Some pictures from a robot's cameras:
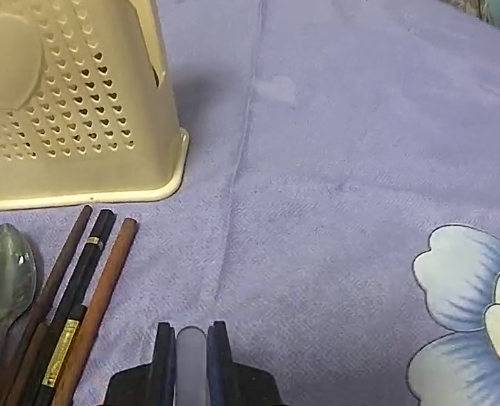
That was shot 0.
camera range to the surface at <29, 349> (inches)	6
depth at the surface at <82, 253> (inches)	8
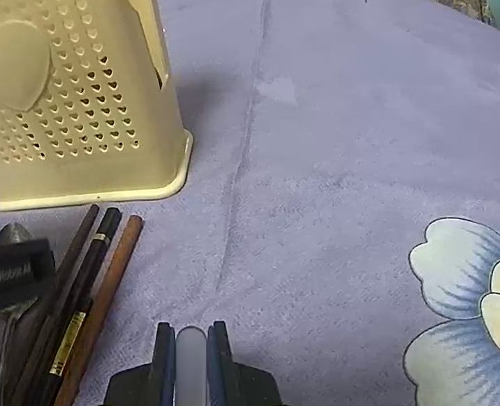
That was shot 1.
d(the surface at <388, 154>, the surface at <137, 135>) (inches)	5
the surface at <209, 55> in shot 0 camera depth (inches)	13
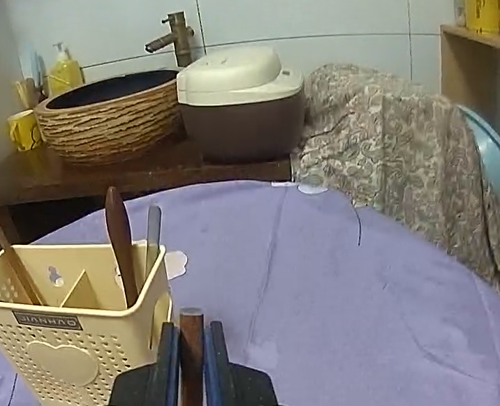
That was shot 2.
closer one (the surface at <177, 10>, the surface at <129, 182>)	surface at <129, 182>
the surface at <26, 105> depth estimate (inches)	46
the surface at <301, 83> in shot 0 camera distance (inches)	12
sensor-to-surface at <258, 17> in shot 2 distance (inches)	44
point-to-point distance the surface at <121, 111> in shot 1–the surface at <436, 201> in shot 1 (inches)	7
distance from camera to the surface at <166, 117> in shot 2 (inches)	35
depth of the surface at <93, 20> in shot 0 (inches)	6
